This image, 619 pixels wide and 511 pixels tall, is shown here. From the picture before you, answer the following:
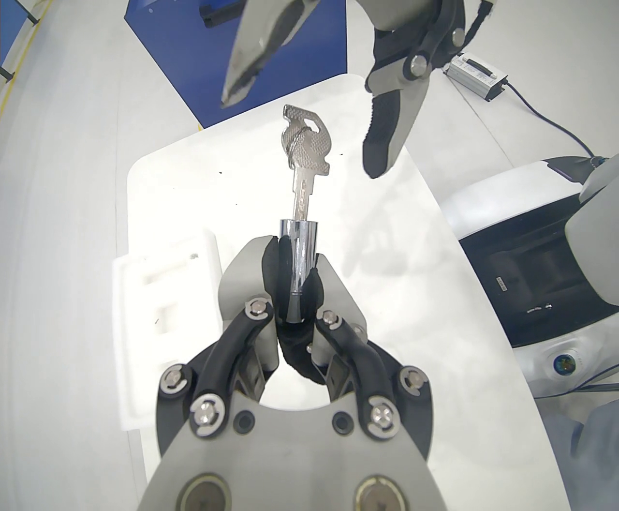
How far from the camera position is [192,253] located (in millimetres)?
411

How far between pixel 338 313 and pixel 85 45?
146.74 inches

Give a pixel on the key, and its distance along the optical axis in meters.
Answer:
(310, 150), 0.112 meters

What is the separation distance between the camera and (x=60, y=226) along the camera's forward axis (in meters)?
1.42

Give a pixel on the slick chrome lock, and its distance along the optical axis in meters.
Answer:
(299,242), 0.113 meters

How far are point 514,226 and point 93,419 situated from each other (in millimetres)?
1814

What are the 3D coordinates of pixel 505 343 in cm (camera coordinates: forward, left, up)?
(30.7, -29.3, -11.7)

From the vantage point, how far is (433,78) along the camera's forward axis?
1.16 metres

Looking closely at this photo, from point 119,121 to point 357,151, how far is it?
1.96 m

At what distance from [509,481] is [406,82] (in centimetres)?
45.7

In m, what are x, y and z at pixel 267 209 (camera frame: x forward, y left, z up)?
(0.444, 0.055, 0.096)

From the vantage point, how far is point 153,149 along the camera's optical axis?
141.7 cm

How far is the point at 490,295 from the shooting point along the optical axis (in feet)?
2.05

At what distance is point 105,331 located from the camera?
1.12 metres

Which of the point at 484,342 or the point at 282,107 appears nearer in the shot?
the point at 484,342

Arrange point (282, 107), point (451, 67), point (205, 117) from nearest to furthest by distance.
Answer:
1. point (282, 107)
2. point (205, 117)
3. point (451, 67)

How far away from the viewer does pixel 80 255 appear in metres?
1.31

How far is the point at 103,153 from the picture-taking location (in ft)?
4.99

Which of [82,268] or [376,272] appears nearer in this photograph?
[376,272]
